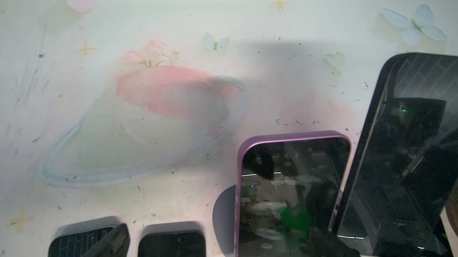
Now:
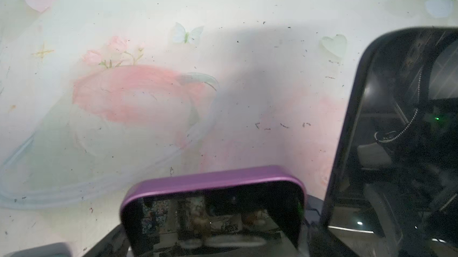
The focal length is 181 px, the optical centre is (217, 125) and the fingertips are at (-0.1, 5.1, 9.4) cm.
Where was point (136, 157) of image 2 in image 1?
[177, 144]
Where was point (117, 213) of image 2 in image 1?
[163, 190]
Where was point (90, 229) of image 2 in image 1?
[139, 204]
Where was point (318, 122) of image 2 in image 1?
[325, 121]
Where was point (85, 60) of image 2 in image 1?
[126, 58]
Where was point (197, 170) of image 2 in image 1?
[229, 156]
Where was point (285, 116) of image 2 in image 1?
[299, 114]
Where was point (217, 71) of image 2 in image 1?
[242, 75]
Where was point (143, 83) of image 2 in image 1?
[180, 81]
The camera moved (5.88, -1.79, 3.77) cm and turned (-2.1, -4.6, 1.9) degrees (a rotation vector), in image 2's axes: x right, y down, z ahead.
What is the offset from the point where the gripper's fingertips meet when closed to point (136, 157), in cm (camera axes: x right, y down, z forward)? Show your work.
Same point in image 1: (177, 144)
Lens distortion: small
Without the rotation = (177, 144) rotated by (2.1, 4.6, -1.9) degrees = (193, 138)
Disparity in x = 193 − 136 = 57 px
Pixels from centre = 193 − 217 = -24 px
Depth = (focal length × move right − pixels from centre × move ahead) / disparity = (181 × 5.88 − (-24) × 3.77) / 57 = (1064.28 − (-90.48)) / 57 = 1154.76 / 57 = 20.3 cm
Right of the camera ≈ -8.9 cm
Down from the camera ≈ 3.2 cm
Offset = (right, down, depth) − fingertips = (-8.9, 3.2, 20.3) − (-0.1, 5.1, 9.4) = (-8.8, -1.9, 10.9) cm
Is that point where the fingertips would close? no
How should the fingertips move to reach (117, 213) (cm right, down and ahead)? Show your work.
Same point in image 1: (163, 190)
Lens distortion: small
Without the rotation = (163, 190) rotated by (2.1, 4.6, -1.9) degrees = (181, 183)
Disparity in x = 181 − 117 = 64 px
Pixels from centre = 181 − 217 = -36 px
Depth = (focal length × move right − pixels from centre × move ahead) / disparity = (181 × 5.88 − (-36) × 3.77) / 64 = (1064.28 − (-135.72)) / 64 = 1200 / 64 = 18.8 cm
Right of the camera ≈ -10.3 cm
Down from the camera ≈ 8.4 cm
Offset = (right, down, depth) − fingertips = (-10.3, 8.4, 18.8) − (-0.1, 5.1, 9.4) = (-10.2, 3.3, 9.4) cm
Is that point where the fingertips would close? no
